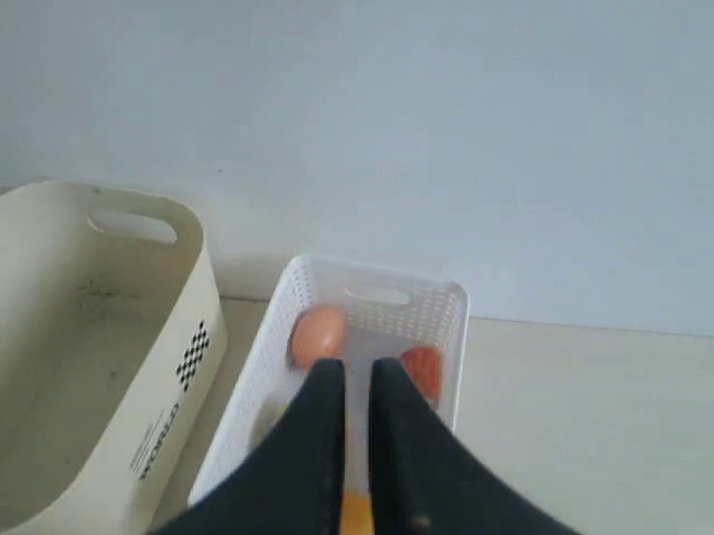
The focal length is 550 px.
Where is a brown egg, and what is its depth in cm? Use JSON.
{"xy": [320, 331], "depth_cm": 45.6}
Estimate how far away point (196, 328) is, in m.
0.393
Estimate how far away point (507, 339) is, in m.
0.488
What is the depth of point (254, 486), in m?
0.071
